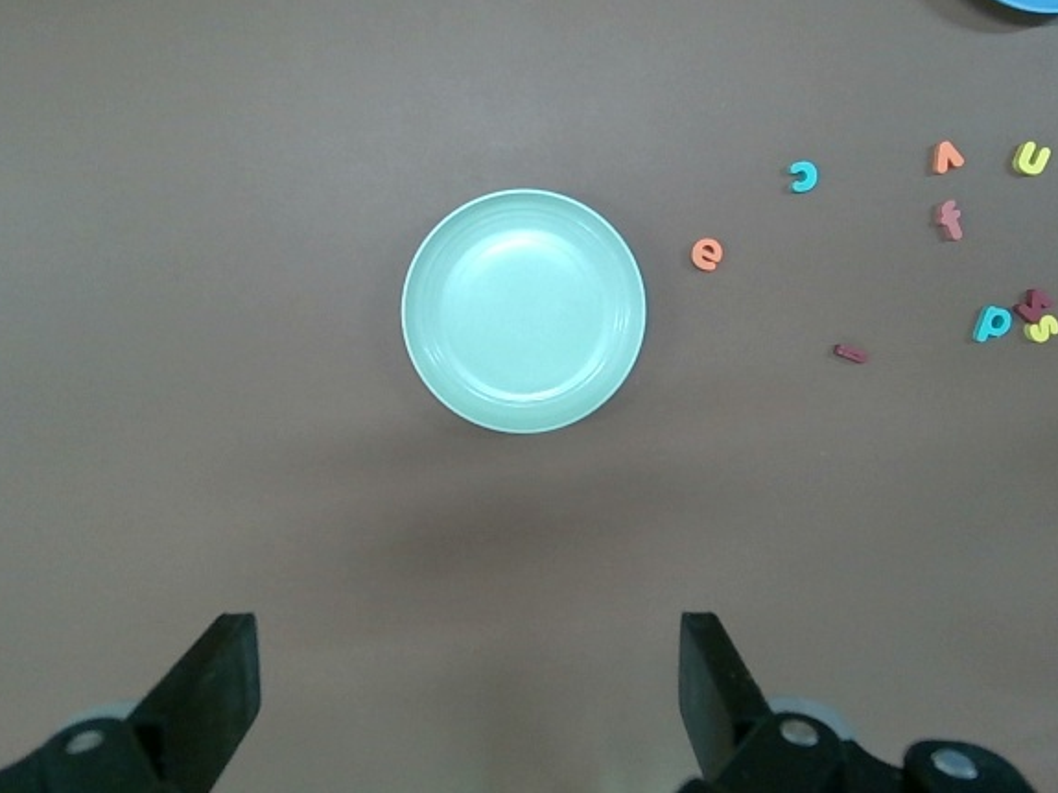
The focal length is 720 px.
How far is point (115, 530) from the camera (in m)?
0.623
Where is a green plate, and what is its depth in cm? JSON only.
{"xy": [524, 294], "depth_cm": 59.5}
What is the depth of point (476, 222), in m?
0.579
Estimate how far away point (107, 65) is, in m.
0.568
